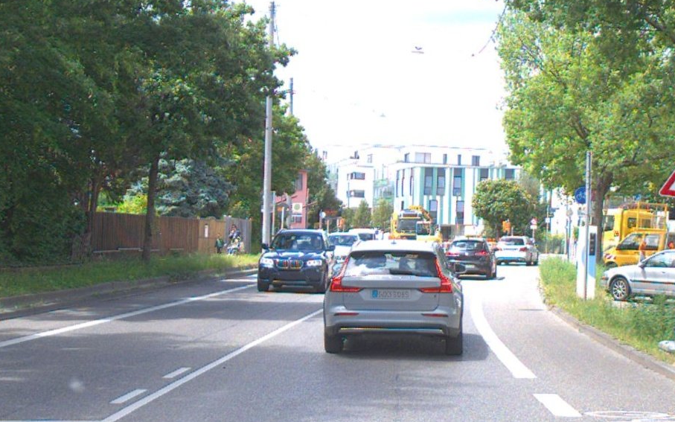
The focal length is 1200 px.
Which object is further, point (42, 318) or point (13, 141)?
point (13, 141)

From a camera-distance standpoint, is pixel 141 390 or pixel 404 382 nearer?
pixel 141 390

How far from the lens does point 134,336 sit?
18.2 m

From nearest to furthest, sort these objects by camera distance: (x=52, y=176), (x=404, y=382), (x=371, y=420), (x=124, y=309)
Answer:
(x=371, y=420), (x=404, y=382), (x=124, y=309), (x=52, y=176)

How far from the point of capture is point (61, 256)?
37.7m

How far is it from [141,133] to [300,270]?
6.93m

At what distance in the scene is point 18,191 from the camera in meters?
34.1

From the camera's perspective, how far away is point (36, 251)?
3576 centimetres

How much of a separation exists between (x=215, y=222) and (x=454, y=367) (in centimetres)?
4155

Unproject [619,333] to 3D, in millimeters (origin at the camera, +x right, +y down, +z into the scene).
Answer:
(4262, 1772, 18060)

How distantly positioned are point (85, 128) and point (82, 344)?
2001cm

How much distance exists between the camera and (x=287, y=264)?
32.6 metres

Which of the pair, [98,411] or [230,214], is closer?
[98,411]

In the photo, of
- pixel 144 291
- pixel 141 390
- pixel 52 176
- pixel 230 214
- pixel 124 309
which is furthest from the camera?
pixel 230 214

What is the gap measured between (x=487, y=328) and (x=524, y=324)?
1.08 meters

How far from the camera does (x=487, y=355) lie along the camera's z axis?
1598cm

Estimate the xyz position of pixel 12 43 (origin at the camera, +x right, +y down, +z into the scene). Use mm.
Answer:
(-6163, -3027, 22947)

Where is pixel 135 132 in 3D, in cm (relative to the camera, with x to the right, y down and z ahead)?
(-587, -216, 3506)

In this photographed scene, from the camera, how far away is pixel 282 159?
66.6 metres

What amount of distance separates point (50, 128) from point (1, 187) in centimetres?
459

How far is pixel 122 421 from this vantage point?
32.8 feet

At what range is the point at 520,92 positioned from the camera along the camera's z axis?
41.5 metres

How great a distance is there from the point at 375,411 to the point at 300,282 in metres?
22.0
